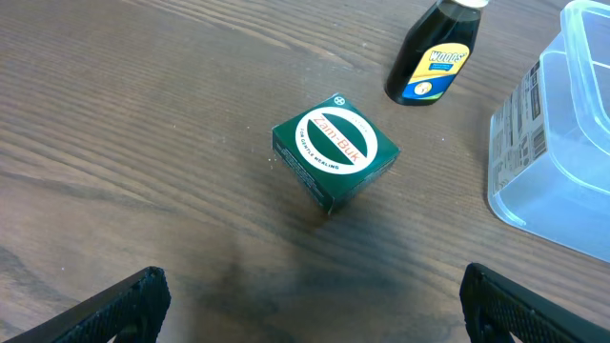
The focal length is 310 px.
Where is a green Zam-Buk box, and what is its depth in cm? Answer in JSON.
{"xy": [337, 151], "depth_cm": 20.5}
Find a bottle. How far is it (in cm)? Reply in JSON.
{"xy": [437, 48], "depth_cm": 22.1}
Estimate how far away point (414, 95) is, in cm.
25.8
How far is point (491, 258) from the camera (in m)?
0.207
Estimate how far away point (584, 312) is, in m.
0.196
